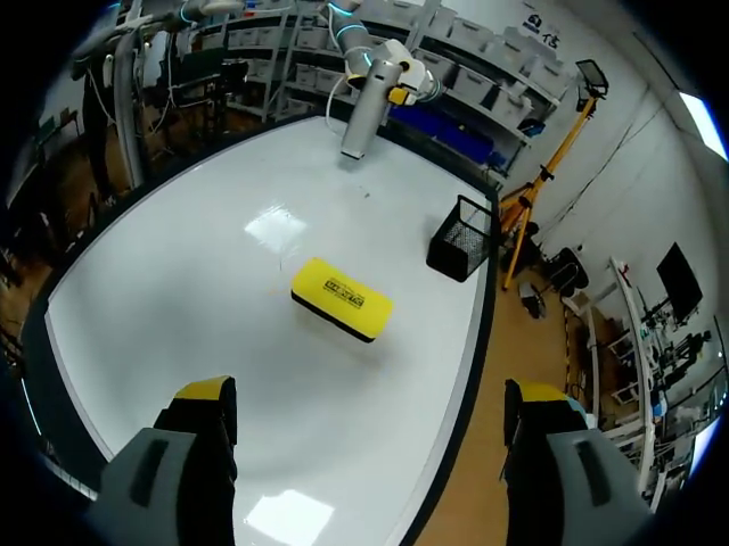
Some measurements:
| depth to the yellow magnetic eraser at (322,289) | 10 in |
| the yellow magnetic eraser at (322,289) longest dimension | 4 in |
